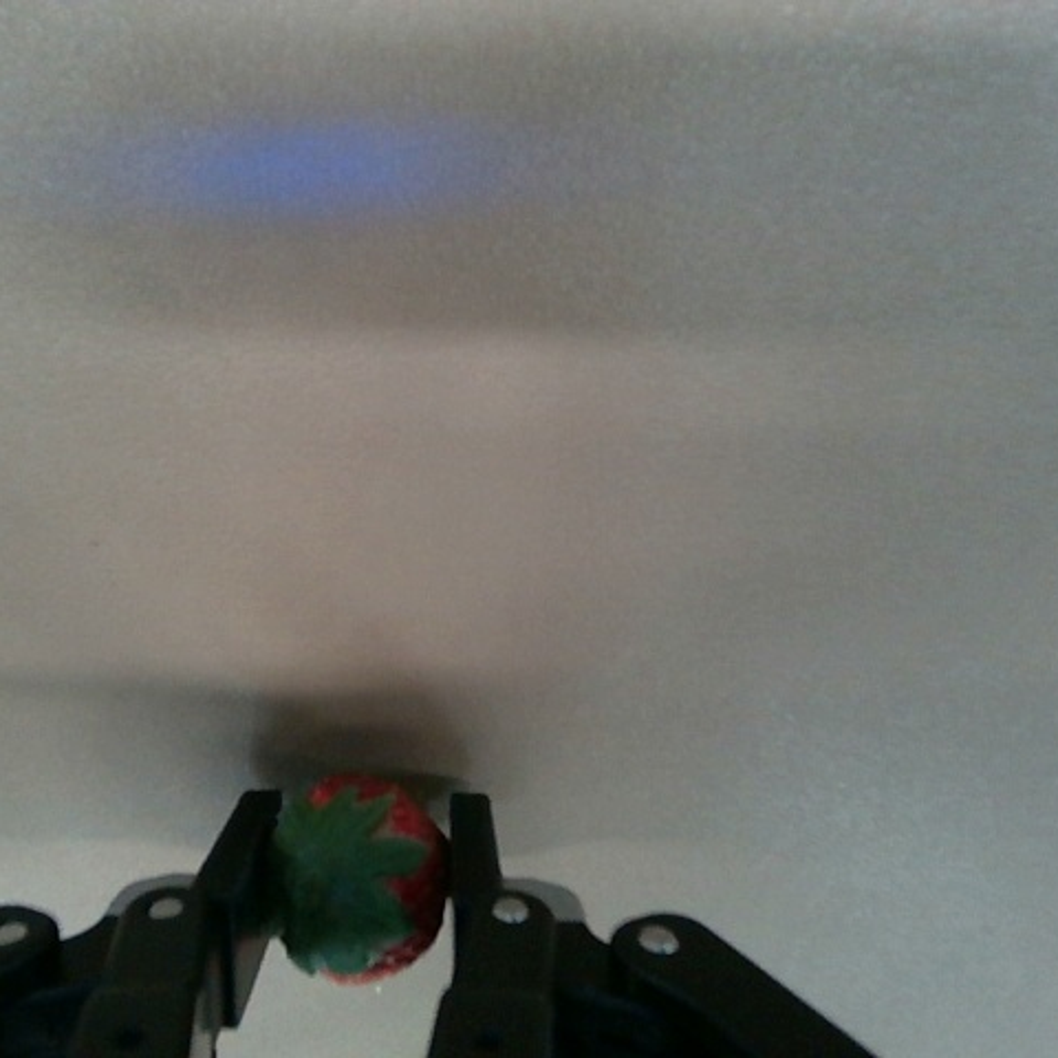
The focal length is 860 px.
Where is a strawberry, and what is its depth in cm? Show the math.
Position in the image: (358, 849)
Edge pixels: (359, 776), (359, 981)
Size in the image = 981 - 776 = 205 px
Physical size: about 3.2 cm
Distance = focal length * physical size / size in the image = 860 * 3.2 / 205 = 13.4 cm
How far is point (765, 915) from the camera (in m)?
0.178
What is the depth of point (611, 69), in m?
0.098
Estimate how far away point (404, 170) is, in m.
0.104
